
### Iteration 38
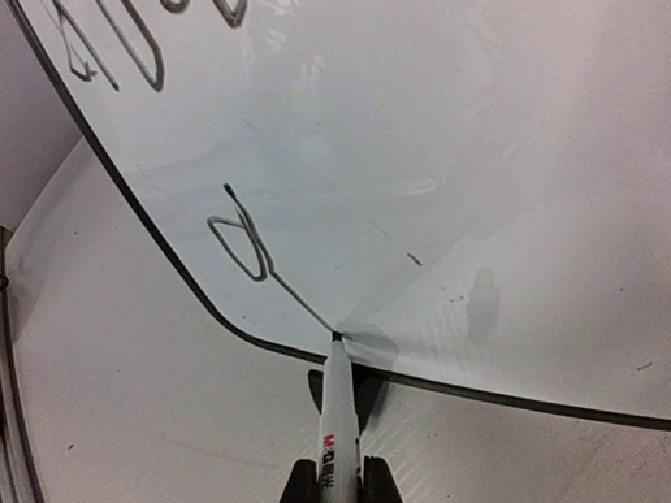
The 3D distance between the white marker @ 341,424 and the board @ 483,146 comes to 7.4 cm.
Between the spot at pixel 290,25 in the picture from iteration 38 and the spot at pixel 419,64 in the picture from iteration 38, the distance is 2.3 cm.

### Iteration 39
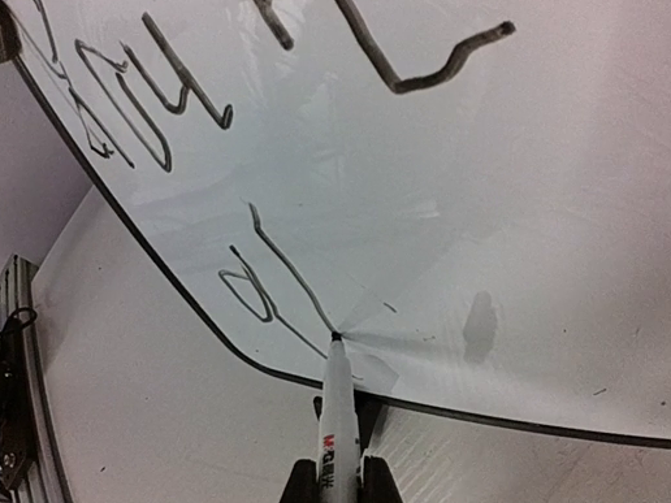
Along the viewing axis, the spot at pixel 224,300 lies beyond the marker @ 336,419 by 5.5 cm.
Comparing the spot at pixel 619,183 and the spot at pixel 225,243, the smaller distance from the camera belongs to the spot at pixel 619,183.
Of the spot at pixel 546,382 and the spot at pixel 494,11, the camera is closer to the spot at pixel 494,11.
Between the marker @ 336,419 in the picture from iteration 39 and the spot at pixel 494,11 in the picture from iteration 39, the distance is 9.5 cm.
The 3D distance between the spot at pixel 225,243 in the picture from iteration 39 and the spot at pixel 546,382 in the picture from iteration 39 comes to 10.1 cm.
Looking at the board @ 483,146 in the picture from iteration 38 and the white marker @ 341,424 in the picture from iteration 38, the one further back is the white marker.
